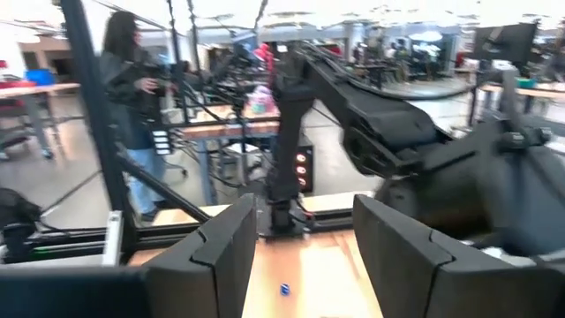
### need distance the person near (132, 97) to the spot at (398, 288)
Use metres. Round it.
Roughly 2.0 m.

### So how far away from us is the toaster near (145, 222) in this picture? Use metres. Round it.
No toaster in view, so I can't say.

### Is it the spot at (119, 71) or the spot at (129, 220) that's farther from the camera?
The spot at (119, 71) is the farther one.

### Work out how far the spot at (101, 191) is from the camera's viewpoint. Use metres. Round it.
It's roughly 2.8 m from the lens.

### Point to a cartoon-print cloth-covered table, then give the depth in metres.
No cartoon-print cloth-covered table in view, so I can't say.

